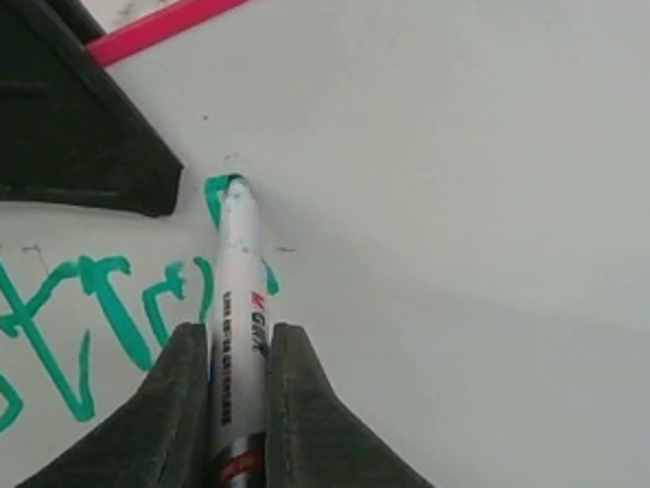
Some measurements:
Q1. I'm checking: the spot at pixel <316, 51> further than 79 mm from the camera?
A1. Yes.

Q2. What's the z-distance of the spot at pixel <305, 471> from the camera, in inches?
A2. The camera is 3.4 in from the spot at pixel <305, 471>.

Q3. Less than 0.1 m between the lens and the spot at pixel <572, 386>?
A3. No.

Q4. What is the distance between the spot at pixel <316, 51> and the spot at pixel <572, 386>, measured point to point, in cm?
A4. Looks like 10.4 cm.

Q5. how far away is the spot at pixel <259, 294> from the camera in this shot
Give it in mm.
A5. That's 149 mm.

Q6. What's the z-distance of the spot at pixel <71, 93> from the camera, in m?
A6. Roughly 0.171 m from the viewpoint.

